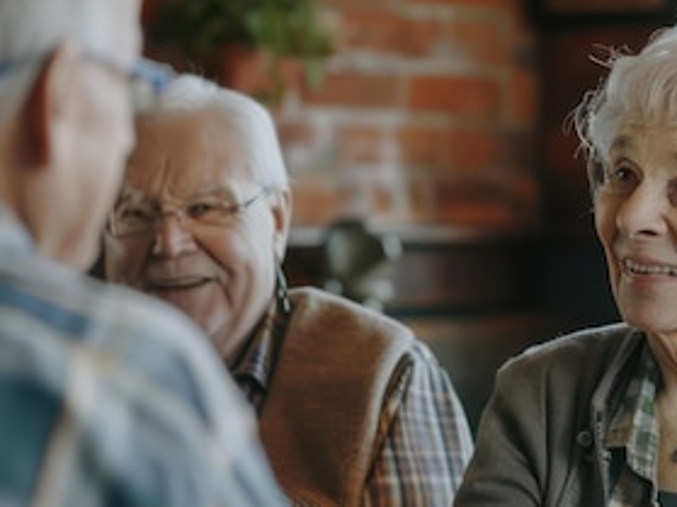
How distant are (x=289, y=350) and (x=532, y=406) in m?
0.38

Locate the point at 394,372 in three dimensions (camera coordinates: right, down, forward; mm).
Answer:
(55, 118, 2290)

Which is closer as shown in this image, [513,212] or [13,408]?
[13,408]

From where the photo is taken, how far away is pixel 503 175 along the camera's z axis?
5.64m

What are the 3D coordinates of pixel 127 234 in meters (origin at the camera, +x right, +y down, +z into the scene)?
(-0.22, -0.02, 2.49)

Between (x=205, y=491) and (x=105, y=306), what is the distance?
0.31 feet

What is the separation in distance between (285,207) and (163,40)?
2.41 m

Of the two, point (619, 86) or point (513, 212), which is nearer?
point (619, 86)

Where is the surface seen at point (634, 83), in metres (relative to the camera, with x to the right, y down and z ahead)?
(0.27, -0.15, 2.08)

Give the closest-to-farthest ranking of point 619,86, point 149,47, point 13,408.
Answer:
point 13,408 < point 619,86 < point 149,47

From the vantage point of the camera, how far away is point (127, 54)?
1.16m

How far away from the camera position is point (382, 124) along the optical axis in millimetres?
5274

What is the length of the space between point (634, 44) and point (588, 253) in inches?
20.9

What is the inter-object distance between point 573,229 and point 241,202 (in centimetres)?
328

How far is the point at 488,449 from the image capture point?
2.05 m

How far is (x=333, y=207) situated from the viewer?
5120mm

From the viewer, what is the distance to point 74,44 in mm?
1129

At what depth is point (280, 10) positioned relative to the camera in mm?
4857

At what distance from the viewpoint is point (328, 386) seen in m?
2.31

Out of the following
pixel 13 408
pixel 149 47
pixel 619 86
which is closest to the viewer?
pixel 13 408

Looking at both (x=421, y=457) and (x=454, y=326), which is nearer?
(x=421, y=457)

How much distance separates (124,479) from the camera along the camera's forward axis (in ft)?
3.25

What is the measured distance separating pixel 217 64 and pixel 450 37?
763 millimetres
